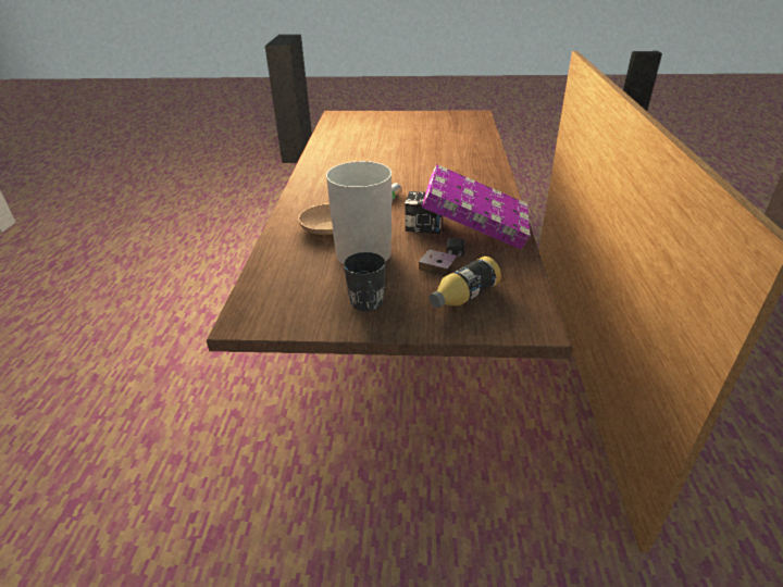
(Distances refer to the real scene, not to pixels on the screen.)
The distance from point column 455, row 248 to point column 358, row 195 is 26 centimetres.
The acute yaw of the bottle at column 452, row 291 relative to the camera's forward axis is 50 degrees.
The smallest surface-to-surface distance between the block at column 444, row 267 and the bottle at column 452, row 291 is 4 centimetres.
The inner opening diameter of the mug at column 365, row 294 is 8 centimetres.
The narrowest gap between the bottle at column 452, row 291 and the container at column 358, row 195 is 17 centimetres.
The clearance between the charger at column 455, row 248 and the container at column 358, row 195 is 12 centimetres.
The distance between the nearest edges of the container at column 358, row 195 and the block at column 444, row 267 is 8 centimetres.
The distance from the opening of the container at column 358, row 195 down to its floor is 19 centimetres.
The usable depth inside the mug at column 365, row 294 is 9 centimetres.
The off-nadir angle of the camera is 54 degrees.
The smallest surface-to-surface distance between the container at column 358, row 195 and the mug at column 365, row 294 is 8 centimetres.
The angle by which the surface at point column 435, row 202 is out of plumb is 1 degree.
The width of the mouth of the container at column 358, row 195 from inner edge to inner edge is 13 centimetres.
